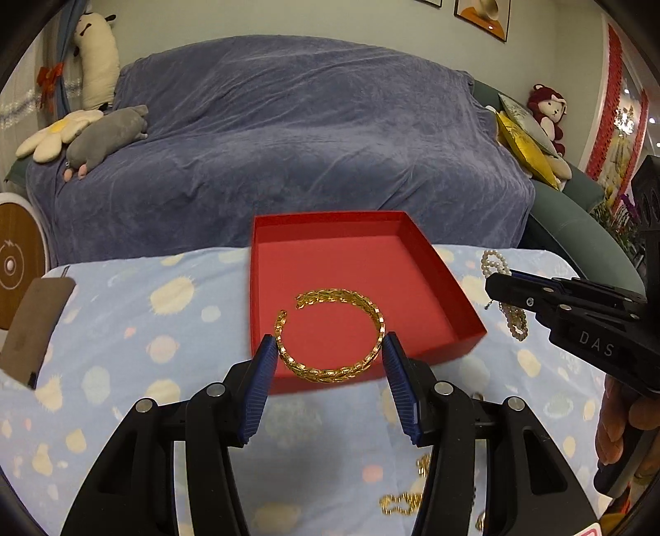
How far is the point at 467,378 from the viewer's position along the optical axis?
253 mm

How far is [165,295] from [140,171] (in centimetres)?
62.2

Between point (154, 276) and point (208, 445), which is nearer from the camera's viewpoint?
point (208, 445)

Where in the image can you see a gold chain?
(402,500)

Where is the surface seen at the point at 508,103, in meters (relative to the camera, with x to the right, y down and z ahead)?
(1.164, -1.147, 1.079)

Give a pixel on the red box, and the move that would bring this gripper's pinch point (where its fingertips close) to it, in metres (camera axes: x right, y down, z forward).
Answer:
(449,284), offset (0.150, -0.026, 0.172)

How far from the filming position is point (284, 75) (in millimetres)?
839

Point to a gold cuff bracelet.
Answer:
(330, 373)

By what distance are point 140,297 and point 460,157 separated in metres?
1.125

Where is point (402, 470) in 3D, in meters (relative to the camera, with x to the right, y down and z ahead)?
(0.066, 0.178, 0.179)

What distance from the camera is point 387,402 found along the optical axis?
23.1 cm

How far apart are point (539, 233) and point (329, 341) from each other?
1148 mm

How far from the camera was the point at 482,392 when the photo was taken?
9.45 inches

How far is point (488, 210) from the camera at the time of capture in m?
0.873

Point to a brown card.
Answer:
(32, 325)

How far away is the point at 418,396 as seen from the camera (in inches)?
2.82

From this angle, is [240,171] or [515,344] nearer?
[515,344]

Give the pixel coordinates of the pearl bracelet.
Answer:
(490,259)

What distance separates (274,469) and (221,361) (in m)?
0.123

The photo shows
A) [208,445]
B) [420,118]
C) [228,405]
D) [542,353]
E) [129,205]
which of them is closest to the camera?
[208,445]

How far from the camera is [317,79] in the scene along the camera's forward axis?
0.878 metres

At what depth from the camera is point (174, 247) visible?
2.441ft
